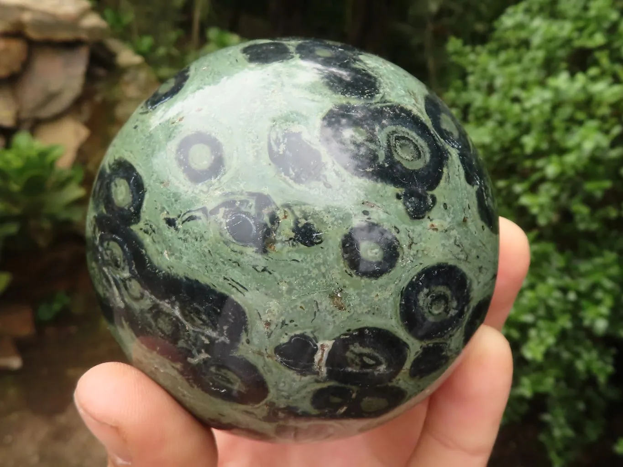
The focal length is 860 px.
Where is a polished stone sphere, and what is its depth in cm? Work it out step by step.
Location: (292, 241)
Opposite edges: (99, 179), (488, 300)
Apparent span = sqrt((488 - 99)^2 + (300 - 179)^2) = 407 px
Real span ≈ 7.4 cm
Distance from the camera = focal length * real span / apparent span = 860 * 7.4 / 407 = 15.6 cm
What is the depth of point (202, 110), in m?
0.16
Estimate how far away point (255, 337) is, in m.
0.15
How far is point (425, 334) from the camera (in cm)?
15.9
